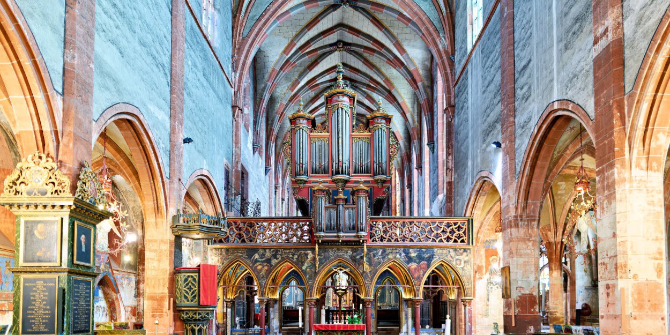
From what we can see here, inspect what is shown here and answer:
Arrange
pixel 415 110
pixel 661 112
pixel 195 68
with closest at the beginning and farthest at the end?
1. pixel 661 112
2. pixel 195 68
3. pixel 415 110

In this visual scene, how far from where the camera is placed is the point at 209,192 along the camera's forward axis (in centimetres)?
2120

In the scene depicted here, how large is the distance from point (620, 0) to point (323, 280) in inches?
505

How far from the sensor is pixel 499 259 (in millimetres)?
24750

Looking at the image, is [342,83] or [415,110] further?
[415,110]

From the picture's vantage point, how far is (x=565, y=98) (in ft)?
41.5

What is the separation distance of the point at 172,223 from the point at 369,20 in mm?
18346

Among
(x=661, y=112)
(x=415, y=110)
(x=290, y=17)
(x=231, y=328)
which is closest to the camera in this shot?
(x=661, y=112)

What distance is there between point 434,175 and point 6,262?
1975cm

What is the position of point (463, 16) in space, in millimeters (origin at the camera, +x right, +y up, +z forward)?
(4513, 5292, 22406)

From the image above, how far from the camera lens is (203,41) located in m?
19.9

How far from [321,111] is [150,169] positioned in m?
29.9

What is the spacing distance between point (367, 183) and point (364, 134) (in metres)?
1.92

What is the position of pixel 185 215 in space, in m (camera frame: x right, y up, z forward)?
(-3.67, -1.19, 15.75)

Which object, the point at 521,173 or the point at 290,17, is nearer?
the point at 521,173

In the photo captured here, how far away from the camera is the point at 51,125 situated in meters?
9.67

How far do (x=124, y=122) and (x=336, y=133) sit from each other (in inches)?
402

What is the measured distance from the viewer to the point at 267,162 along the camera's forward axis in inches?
1465

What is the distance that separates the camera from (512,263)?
15.8 meters

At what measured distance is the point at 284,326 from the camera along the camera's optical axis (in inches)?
1152

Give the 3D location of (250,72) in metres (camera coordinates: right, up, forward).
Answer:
(-4.12, 4.60, 31.00)

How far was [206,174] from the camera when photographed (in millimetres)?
19953

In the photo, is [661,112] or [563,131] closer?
[661,112]
